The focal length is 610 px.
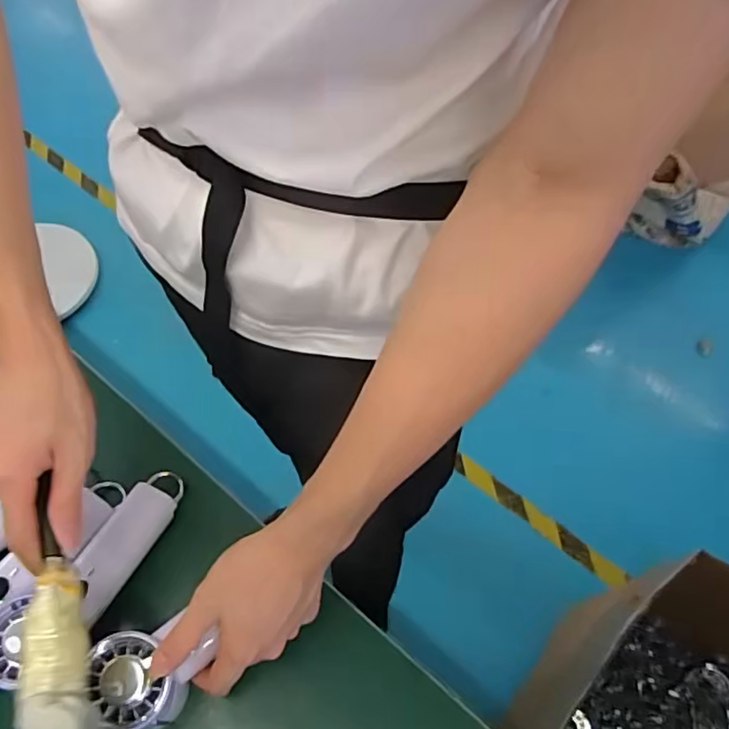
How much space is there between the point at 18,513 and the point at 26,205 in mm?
189

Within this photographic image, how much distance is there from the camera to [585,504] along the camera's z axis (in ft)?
6.917

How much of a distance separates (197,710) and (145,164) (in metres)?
0.391

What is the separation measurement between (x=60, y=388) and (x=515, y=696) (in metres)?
0.990

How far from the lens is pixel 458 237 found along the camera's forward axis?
32.3 centimetres

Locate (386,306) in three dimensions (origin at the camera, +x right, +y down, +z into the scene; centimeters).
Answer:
(1.2, -3.4, 39.7)

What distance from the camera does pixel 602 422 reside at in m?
2.212

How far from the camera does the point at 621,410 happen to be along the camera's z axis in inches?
86.48

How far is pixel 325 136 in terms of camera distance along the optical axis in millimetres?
327

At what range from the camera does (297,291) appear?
39.5 centimetres

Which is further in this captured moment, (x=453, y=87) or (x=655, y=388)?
(x=655, y=388)

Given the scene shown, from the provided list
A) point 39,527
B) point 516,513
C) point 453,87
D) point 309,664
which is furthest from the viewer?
point 516,513

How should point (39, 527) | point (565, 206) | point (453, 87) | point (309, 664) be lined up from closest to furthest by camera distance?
point (565, 206), point (453, 87), point (39, 527), point (309, 664)

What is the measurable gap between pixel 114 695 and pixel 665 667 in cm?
95.2

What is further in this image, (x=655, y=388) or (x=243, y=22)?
(x=655, y=388)

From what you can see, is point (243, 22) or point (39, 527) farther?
point (39, 527)

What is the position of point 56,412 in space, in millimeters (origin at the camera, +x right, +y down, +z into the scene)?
(-190, 31, 354)

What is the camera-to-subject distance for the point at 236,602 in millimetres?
360

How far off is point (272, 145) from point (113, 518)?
0.308 metres

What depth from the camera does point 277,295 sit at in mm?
399

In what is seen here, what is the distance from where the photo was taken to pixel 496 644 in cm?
111.3

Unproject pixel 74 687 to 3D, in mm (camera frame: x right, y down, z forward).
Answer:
(-162, 181, 302)

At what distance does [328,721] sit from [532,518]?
1.021 meters
